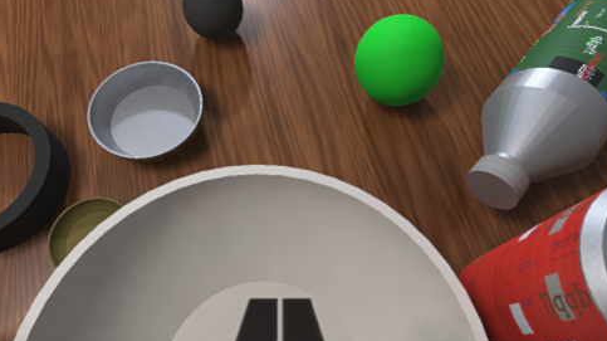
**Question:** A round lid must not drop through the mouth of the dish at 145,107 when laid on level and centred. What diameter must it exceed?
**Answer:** 70mm

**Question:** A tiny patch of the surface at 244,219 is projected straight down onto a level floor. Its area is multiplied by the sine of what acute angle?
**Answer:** 37°

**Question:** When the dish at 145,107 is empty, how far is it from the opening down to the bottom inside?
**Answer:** 16mm

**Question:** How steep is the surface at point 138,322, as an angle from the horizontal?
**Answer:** 44°

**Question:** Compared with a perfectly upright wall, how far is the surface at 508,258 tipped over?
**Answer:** 0°

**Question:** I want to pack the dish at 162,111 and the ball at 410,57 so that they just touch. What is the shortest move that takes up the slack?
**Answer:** 102mm

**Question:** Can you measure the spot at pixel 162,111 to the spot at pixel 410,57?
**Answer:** 165mm

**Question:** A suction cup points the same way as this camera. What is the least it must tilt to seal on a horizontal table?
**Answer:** 25°

